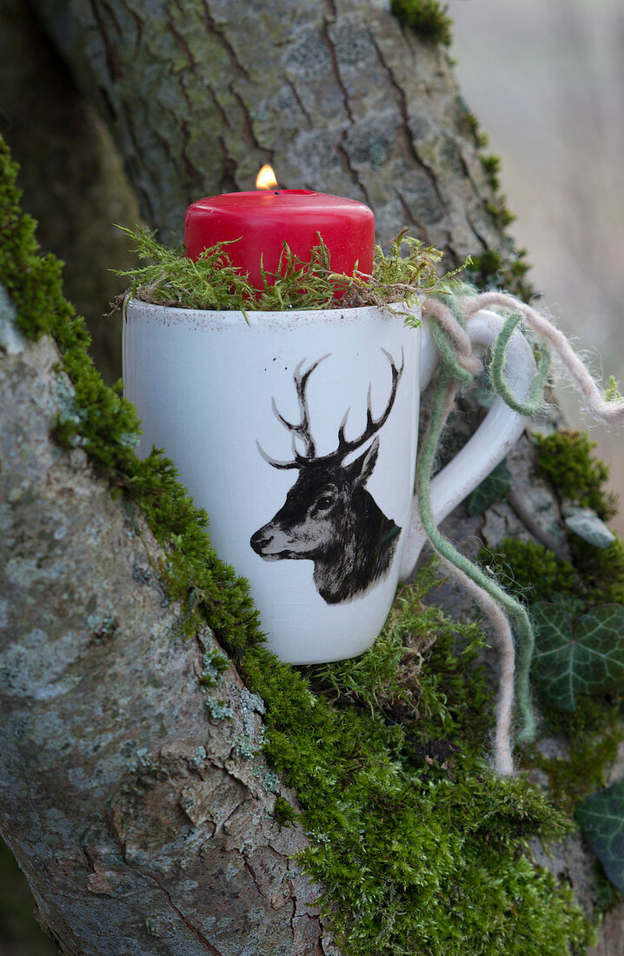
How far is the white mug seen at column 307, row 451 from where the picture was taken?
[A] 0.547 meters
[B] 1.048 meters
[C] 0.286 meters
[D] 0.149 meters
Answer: C
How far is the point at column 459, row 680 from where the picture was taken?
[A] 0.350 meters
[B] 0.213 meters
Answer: A
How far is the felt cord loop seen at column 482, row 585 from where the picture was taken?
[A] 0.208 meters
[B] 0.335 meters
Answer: B
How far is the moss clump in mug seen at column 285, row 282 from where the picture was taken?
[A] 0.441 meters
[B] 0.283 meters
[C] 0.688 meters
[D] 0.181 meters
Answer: B
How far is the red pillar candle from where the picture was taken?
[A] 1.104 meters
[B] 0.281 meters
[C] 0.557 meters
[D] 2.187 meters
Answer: B
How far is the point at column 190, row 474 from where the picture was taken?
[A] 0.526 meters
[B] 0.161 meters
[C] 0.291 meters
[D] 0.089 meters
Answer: C
